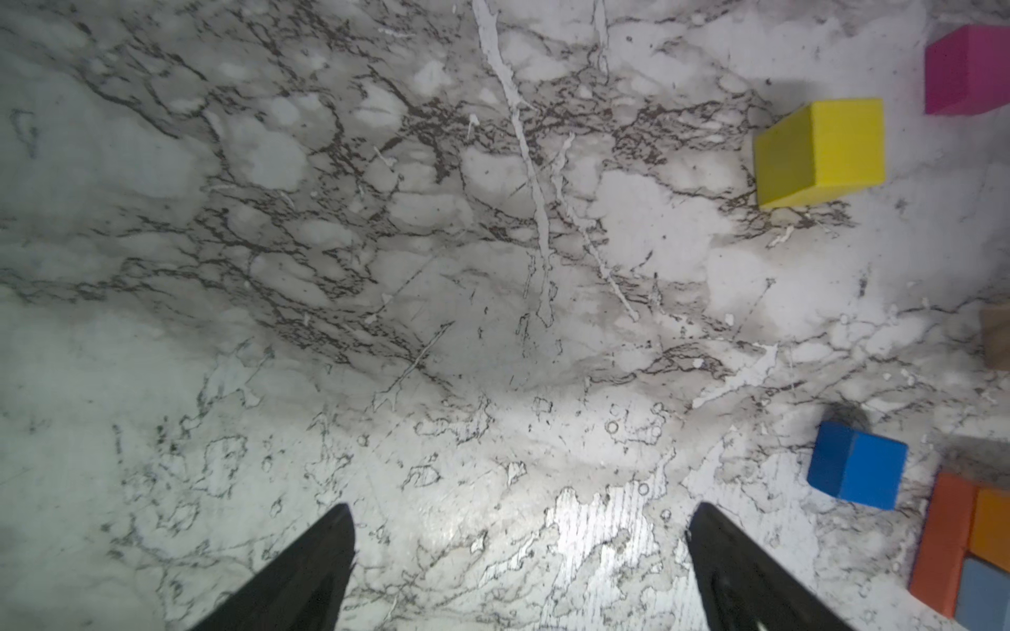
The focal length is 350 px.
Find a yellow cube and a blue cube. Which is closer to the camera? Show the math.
Yellow cube: at (818, 154), depth ≈ 13.2 cm
Blue cube: at (857, 463), depth ≈ 15.5 cm
Compare the depths: 13.2 < 15.5
Answer: yellow cube
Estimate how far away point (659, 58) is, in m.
0.154
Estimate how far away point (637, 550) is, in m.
0.161
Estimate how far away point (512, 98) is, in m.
0.147
